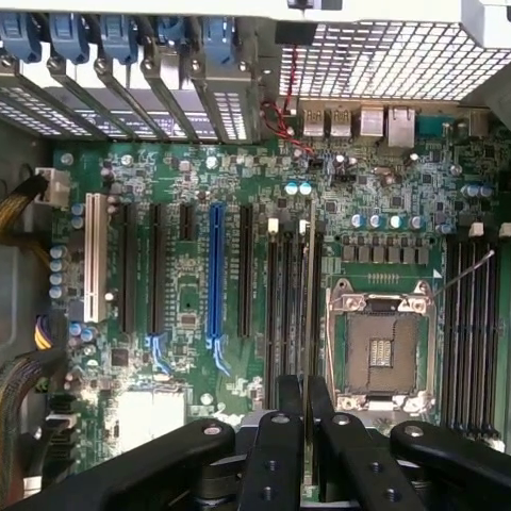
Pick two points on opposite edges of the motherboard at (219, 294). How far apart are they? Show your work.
Real size: about 32.0 cm
Edge pixels: (52, 307), (507, 273)
Apparent size = sqrt((507 - 52)^2 + (307 - 273)^2) = 456 px
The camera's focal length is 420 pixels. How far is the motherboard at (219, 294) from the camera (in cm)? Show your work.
Depth = focal length * real size / apparent size = 420 * 32.0 / 456 = 29.5 cm
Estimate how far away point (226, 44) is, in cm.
16.6
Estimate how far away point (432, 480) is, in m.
0.095
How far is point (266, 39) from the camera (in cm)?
18.1
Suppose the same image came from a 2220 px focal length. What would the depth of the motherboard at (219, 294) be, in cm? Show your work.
Depth = focal length * real size / apparent size = 2220 * 32.0 / 456 = 155.8 cm
